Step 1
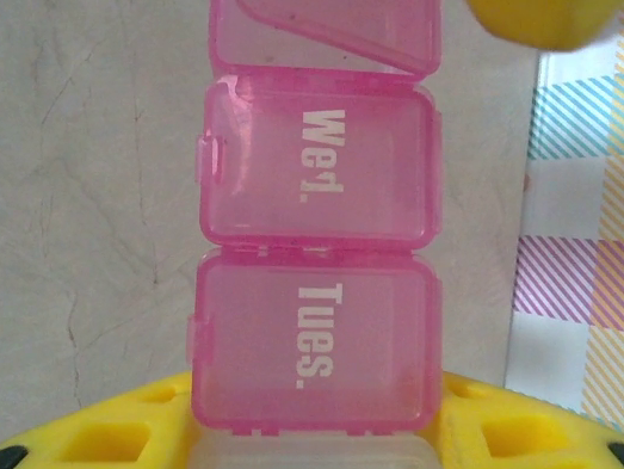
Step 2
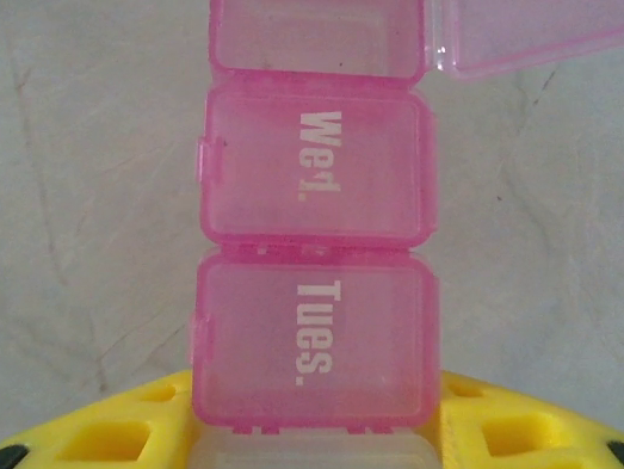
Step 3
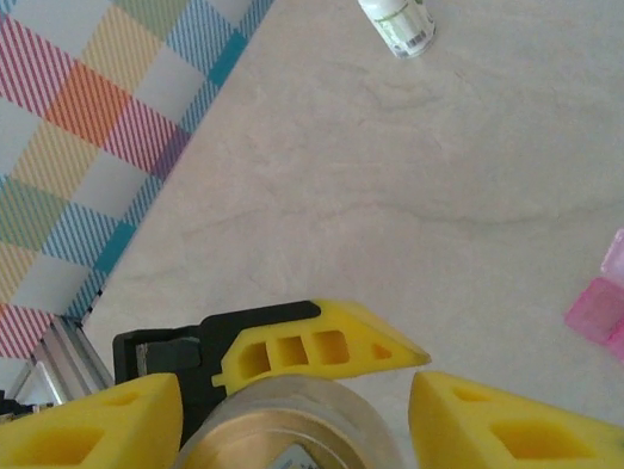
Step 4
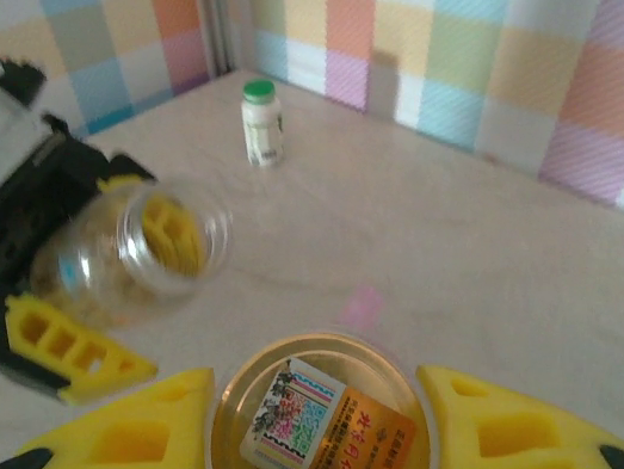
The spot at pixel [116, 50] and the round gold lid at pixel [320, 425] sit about 814 mm from each other.
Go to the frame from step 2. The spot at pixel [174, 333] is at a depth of 151 mm.
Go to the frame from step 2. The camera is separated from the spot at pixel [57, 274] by 140 mm.
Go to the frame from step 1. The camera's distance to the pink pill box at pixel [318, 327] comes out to 74 mm.
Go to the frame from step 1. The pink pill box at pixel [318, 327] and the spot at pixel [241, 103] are 38 mm apart.
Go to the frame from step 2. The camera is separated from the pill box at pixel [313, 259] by 75 mm.
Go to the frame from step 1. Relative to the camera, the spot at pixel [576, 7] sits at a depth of 50 mm.
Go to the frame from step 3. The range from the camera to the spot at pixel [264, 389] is 100 mm.
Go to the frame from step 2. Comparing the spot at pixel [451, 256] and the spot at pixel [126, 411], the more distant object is the spot at pixel [451, 256].
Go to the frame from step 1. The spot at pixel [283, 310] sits 73 mm from the camera.
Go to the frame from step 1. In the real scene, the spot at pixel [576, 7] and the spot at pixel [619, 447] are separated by 55 mm, point to point.
